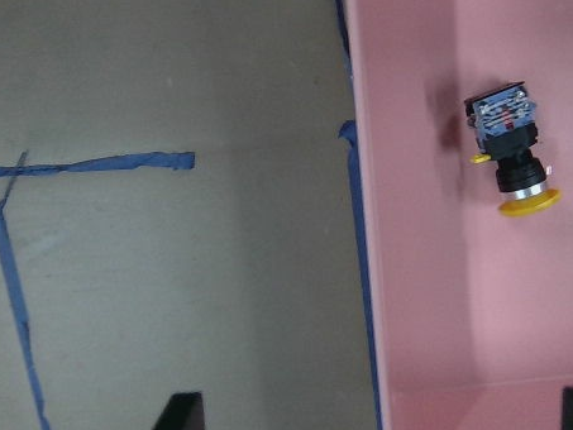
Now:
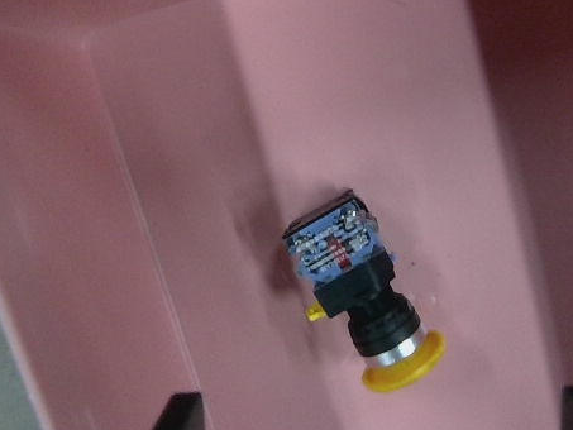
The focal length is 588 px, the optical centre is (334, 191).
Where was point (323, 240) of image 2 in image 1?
[499, 107]
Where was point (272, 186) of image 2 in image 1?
[457, 72]
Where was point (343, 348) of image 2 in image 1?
[480, 194]
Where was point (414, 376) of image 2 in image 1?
[536, 207]
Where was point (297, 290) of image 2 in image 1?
[459, 148]
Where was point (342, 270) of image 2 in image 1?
[507, 129]
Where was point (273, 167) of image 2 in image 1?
[461, 59]
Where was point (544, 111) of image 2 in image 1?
out of view
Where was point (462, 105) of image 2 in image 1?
out of view
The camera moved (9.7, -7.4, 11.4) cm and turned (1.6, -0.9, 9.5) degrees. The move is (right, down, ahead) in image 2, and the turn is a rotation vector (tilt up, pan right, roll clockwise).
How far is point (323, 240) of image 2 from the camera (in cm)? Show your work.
Match in image 1: (499, 107)
Lens distortion: small
With the camera's turn undone = (499, 107) rotated by (-1.6, 0.9, -9.5) degrees = (493, 96)
Shift in x = 493 - 323 = 170 px
Pixels from centre = 493 - 334 = 159 px
Depth = (focal length × move right - pixels from centre × move ahead) / shift = (588 × 9.7 - 159 × 11.4) / 170 = (5703.6 - 1812.6) / 170 = 3891 / 170 = 22.9 cm
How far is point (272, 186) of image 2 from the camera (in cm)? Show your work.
Match in image 1: (457, 72)
Lens distortion: small
With the camera's turn undone = (457, 72) rotated by (-1.6, 0.9, -9.5) degrees = (446, 69)
Shift in x = 446 - 272 = 174 px
Pixels from centre = 446 - 334 = 112 px
Depth = (focal length × move right - pixels from centre × move ahead) / shift = (588 × 9.7 - 112 × 11.4) / 174 = (5703.6 - 1276.8) / 174 = 4426.8 / 174 = 25.4 cm
